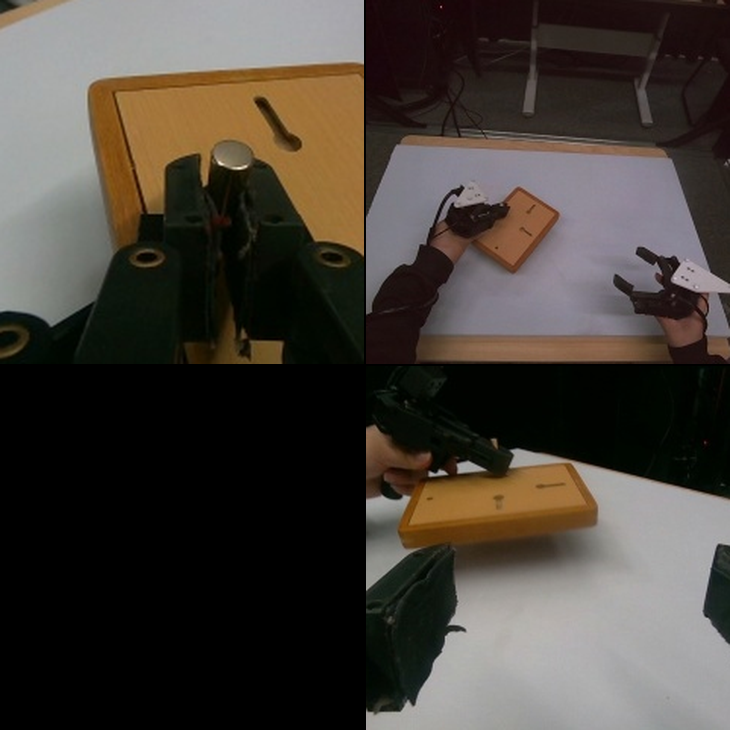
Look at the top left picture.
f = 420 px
> I'd like the distance from the camera to the small metal pin @ (230,172). I need it in mm.
89 mm
> From where the camera stands, is pixel (224,363) or pixel (100,226) closer?
Pixel (224,363)
> Give me the range from the camera to pixel (2,248). I need it in mm.
192 mm
> Along the viewing direction, how far away is pixel (61,34) (mm)?
324 mm
> Pick the farther one: pixel (209,98) or pixel (154,131).
Pixel (209,98)
